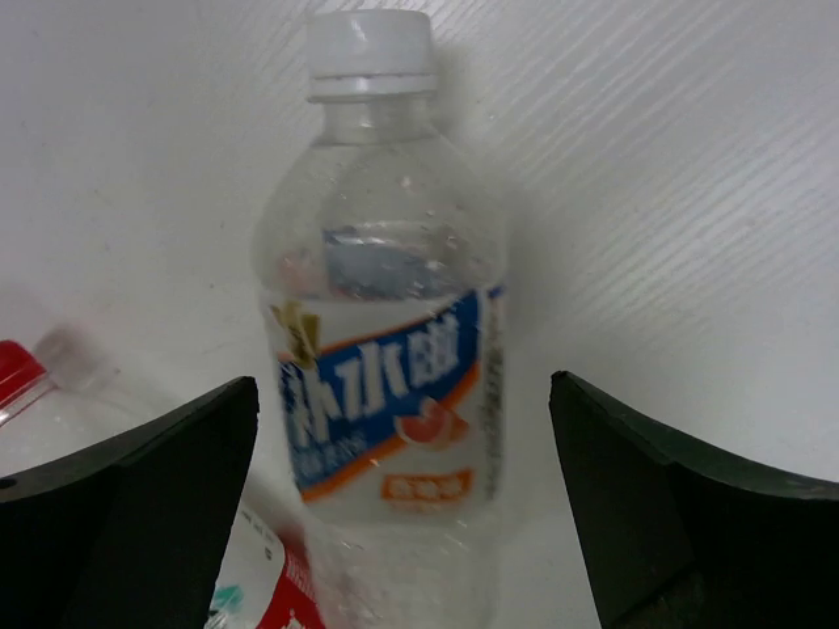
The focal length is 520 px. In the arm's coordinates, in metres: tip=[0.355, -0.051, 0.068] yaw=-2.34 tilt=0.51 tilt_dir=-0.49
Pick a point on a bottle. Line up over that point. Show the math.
Bottle: at (380, 256)
Spot straight below the gripper: (404, 385)
Offset right in the image: about -0.002 m
Offset up in the image: about 0.042 m
Image right, in the arm's axes = (cos(yaw), sin(yaw)) = (cos(-2.34), sin(-2.34)) = (-0.696, -0.718)
Image up, in the arm's axes = (-sin(yaw), cos(yaw)) = (0.718, -0.696)
Move = offset right * image right + offset up * image up = -0.002 * (-0.696, -0.718) + 0.042 * (0.718, -0.696) = (0.032, -0.028) m
Goal = tip + move = (0.355, -0.051) + (0.032, -0.028) = (0.387, -0.079) m
Length of the move = sqrt(0.032^2 + (-0.028)^2) = 0.043 m
Lined up already (within 0.02 m)? 0.043 >= 0.02, so no
